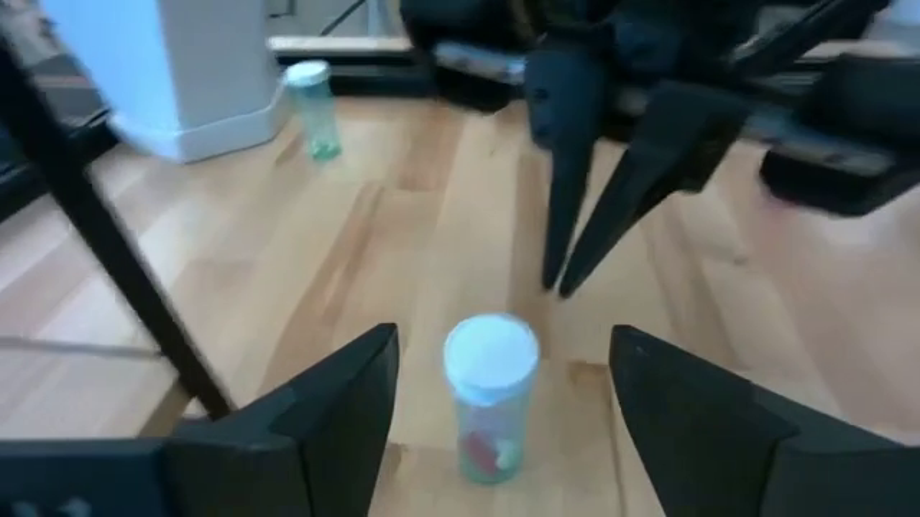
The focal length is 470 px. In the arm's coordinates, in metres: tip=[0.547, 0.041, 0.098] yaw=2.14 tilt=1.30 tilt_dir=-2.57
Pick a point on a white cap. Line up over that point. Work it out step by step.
White cap: at (490, 346)
Where the gripper would land: (504, 395)
Offset right in the image: about -0.003 m
Offset up in the image: about 0.015 m
Image right, in the arm's axes = (cos(yaw), sin(yaw)) = (cos(2.14), sin(2.14)) = (-0.539, 0.842)
Image up, in the arm's axes = (-sin(yaw), cos(yaw)) = (-0.842, -0.539)
Move = offset right * image right + offset up * image up = -0.003 * (-0.539, 0.842) + 0.015 * (-0.842, -0.539) = (-0.011, -0.011) m
New position = tip + move = (0.547, 0.041) + (-0.011, -0.011) = (0.536, 0.030) m
Length of the move = sqrt((-0.011)^2 + (-0.011)^2) = 0.016 m
Lined up before moving (within 0.02 m)? 0.016 < 0.02, so yes
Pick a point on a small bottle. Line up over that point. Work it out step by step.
Small bottle: at (308, 73)
Where the gripper would land: (504, 395)
Offset right in the image: about -0.113 m
Offset up in the image: about 0.243 m
Image right, in the arm's axes = (cos(yaw), sin(yaw)) = (cos(2.14), sin(2.14)) = (-0.539, 0.842)
Image up, in the arm's axes = (-sin(yaw), cos(yaw)) = (-0.842, -0.539)
Move = offset right * image right + offset up * image up = -0.113 * (-0.539, 0.842) + 0.243 * (-0.842, -0.539) = (-0.144, -0.226) m
New position = tip + move = (0.547, 0.041) + (-0.144, -0.226) = (0.403, -0.185) m
Length of the move = sqrt((-0.144)^2 + (-0.226)^2) = 0.268 m
Lined up before moving (within 0.02 m)? 0.268 >= 0.02, so no
